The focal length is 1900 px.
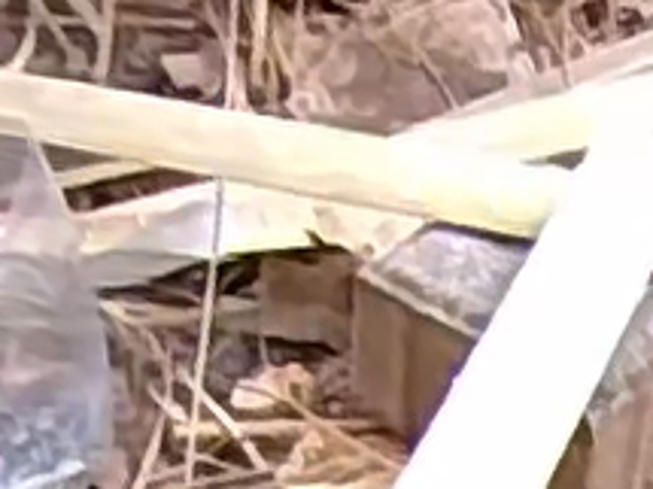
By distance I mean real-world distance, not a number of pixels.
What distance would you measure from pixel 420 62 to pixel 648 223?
181 mm

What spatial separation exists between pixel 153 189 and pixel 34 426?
134 millimetres

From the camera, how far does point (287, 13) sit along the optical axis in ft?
2.583

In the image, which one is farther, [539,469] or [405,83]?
[405,83]

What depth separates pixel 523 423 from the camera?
52.7 cm

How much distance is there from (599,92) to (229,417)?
8.13 inches

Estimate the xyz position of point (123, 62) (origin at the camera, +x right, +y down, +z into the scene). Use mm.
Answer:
(-83, -74, 784)

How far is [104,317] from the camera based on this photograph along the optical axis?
2.134ft

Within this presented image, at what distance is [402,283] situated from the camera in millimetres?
587

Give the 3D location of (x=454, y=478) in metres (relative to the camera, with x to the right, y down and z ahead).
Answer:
(0.034, 0.062, 0.506)

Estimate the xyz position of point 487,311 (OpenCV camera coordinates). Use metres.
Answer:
(0.049, 0.020, 0.576)

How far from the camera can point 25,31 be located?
2.630ft

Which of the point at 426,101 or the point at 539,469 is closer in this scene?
the point at 539,469

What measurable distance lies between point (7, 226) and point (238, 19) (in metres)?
0.154

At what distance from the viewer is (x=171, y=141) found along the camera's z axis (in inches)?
25.36

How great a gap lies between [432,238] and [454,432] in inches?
3.91

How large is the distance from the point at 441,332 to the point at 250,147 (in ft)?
0.327

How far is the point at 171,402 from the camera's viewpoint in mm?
637

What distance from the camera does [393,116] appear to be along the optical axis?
0.756 m

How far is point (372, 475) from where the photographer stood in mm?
578
